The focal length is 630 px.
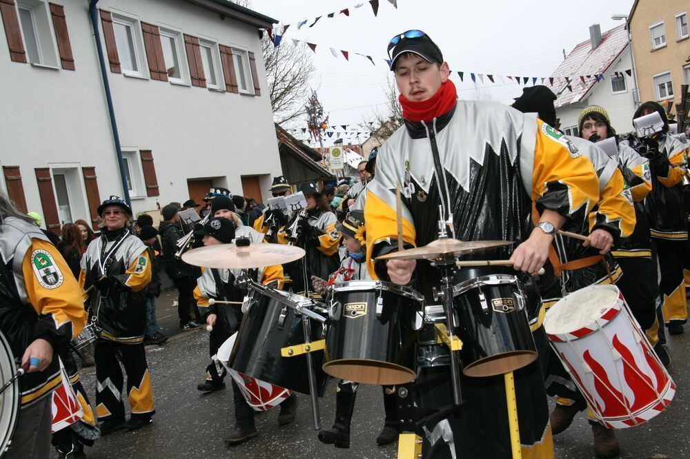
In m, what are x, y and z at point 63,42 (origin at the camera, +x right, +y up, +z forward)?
(-5.88, 3.91, 13.15)

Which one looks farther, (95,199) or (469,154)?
(95,199)

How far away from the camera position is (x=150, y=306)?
9.35 metres

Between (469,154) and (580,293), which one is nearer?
(469,154)

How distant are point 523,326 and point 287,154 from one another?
79.0 ft

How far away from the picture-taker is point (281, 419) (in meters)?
5.17

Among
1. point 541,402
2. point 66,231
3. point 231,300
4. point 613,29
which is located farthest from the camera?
point 613,29

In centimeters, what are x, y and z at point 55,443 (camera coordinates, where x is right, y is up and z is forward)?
(-215, -159, 469)

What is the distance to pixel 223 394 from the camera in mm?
6223

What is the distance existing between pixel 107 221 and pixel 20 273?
2.52 meters

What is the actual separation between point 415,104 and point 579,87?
1759 inches

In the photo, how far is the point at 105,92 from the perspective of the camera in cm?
1397

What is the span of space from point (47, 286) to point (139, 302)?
2.49 m

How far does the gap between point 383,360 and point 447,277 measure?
37 cm

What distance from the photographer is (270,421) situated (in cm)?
534

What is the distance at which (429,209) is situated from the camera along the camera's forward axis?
259 centimetres

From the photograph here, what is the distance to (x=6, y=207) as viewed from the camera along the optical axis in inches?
127

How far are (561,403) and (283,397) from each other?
1.84 meters

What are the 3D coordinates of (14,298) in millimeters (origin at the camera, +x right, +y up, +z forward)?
(-1620, -336, 3084)

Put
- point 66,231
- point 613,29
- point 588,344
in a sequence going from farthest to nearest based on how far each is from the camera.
point 613,29 → point 66,231 → point 588,344

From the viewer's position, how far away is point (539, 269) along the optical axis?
7.54 ft

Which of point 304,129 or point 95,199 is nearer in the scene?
point 95,199

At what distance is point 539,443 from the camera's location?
2500mm
